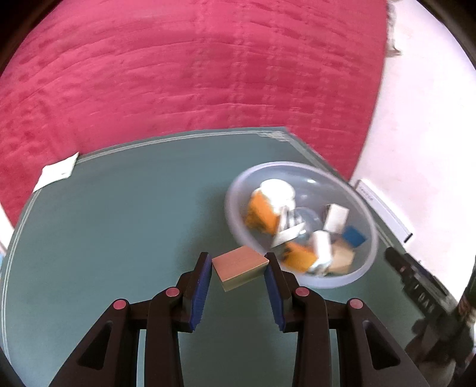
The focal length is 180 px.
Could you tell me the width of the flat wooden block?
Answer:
In reality, the flat wooden block is 3.1 centimeters wide.
